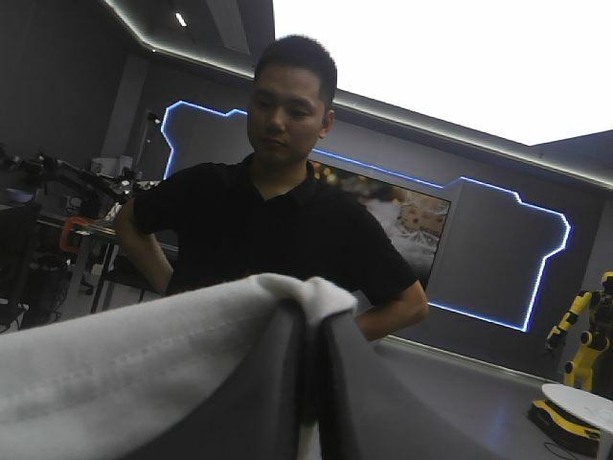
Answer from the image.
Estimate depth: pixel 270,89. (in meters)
0.870 m
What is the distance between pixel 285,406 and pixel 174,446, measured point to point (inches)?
0.8 in
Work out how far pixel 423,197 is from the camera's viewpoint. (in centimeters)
582.9 cm
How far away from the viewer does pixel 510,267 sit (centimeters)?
566.0 cm
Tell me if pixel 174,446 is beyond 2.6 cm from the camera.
yes
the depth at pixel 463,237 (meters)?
5.718 m
